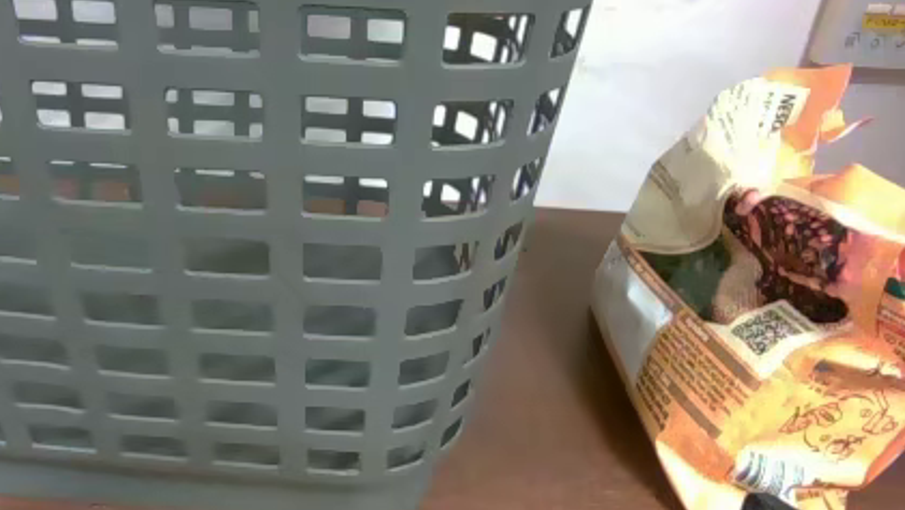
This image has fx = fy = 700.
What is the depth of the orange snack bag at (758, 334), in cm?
29.0
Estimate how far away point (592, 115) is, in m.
0.590
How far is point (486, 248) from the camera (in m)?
0.224
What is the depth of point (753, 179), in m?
0.314
